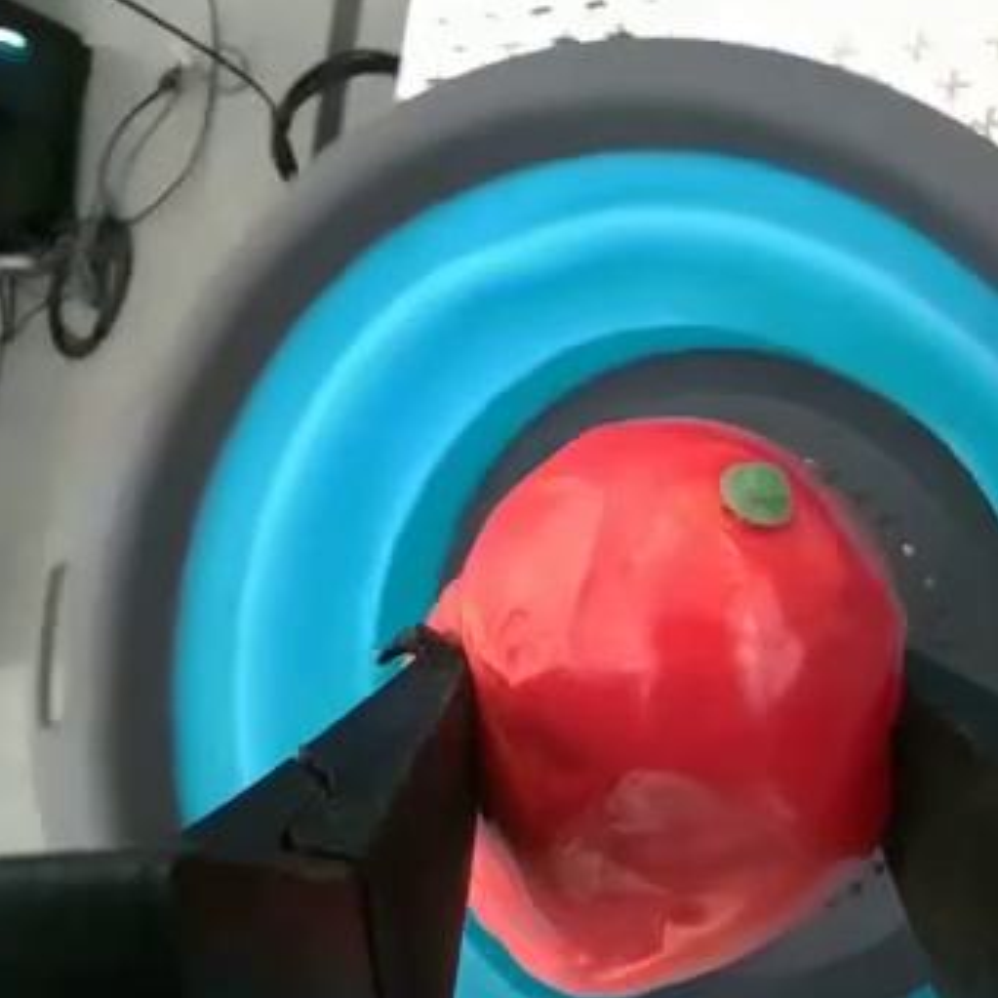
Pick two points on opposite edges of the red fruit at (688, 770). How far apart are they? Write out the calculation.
Actual span ≈ 5.4 cm
Edge pixels: (638, 421), (716, 963)
Span in the image = sqrt((716 - 638)^2 + (963 - 421)^2) = 548 px
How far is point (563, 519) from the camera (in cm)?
9.2
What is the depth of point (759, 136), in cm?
12.4
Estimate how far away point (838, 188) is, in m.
0.125
